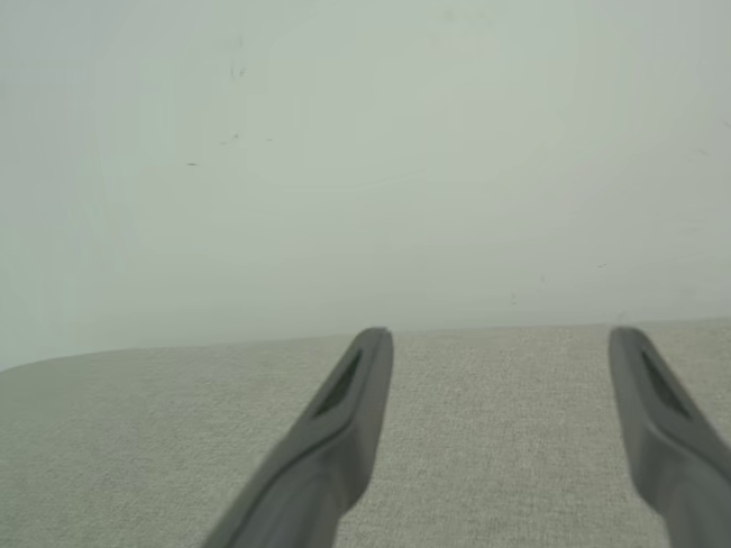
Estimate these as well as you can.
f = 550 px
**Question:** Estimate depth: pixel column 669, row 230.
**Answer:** About 55.4 cm from the camera.

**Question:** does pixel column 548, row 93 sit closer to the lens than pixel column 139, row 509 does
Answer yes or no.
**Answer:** no

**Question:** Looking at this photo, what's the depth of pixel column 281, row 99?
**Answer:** I'd estimate 67.7 cm.

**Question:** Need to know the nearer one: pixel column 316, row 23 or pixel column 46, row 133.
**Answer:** Pixel column 316, row 23.

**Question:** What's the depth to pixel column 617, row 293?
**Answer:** Roughly 60.4 cm from the viewpoint.

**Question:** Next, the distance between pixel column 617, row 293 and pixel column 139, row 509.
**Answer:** Roughly 50.9 cm in a straight line.

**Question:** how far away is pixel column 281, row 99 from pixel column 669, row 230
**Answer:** My estimate is 46.4 cm.

